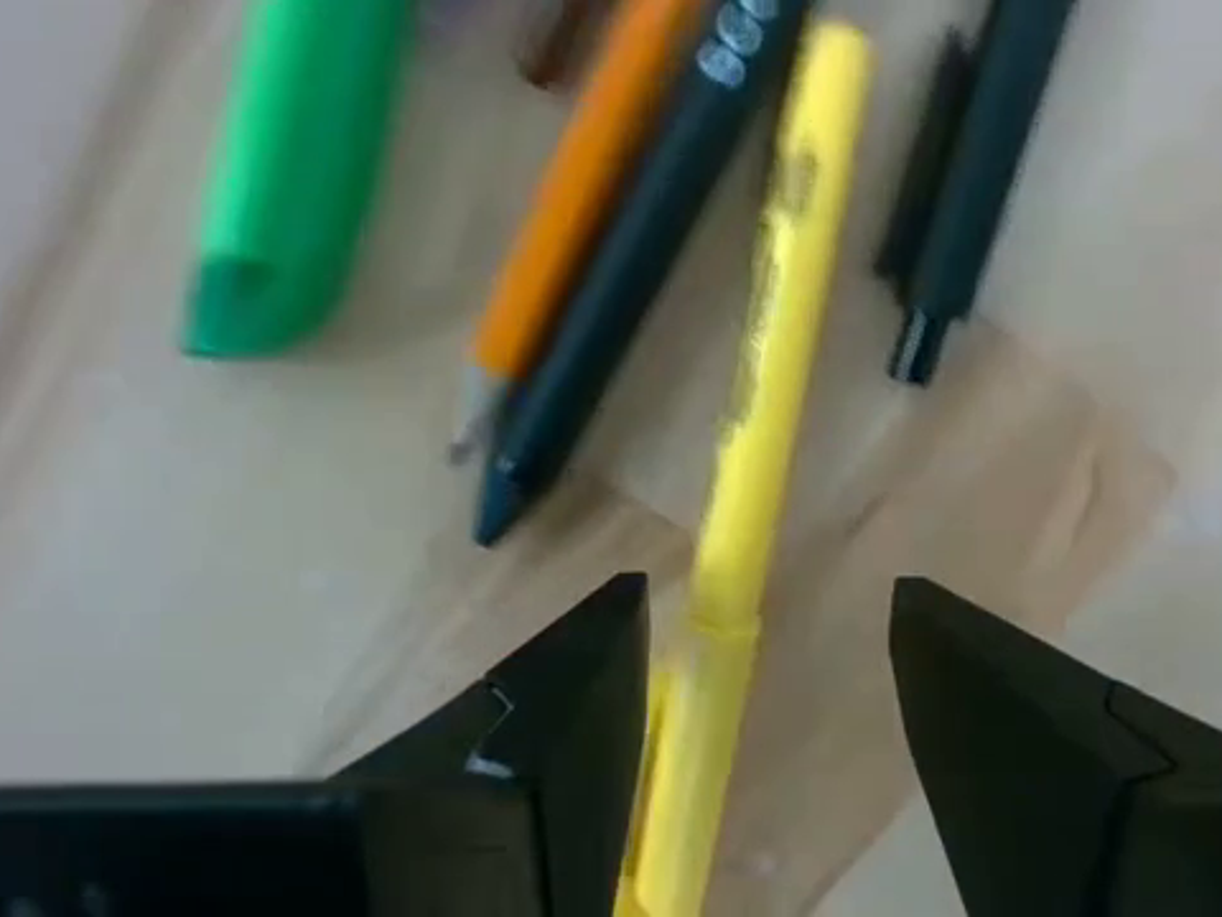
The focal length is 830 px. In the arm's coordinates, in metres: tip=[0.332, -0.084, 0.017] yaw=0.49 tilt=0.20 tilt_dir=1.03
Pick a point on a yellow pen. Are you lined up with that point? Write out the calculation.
Yellow pen: pixel (752, 436)
Going straight down, the gripper lands at: (766, 603)
Error right in the image ≈ -0.003 m
Error up in the image ≈ 0.023 m
Image right, in the arm's axes = (cos(yaw), sin(yaw)) = (cos(0.49), sin(0.49)) = (0.882, 0.471)
Image up, in the arm's axes = (-sin(yaw), cos(yaw)) = (-0.471, 0.882)
Move = error right · image right + error up · image up = -0.003 · (0.882, 0.471) + 0.023 · (-0.471, 0.882) = (-0.013, 0.019) m
Goal = tip + move = (0.332, -0.084) + (-0.013, 0.019) = (0.319, -0.065) m
Length of the move = √((-0.013)² + 0.019²) = 0.023 m
Lined up (within 0.02 m)? 0.023 ≥ 0.02, so no
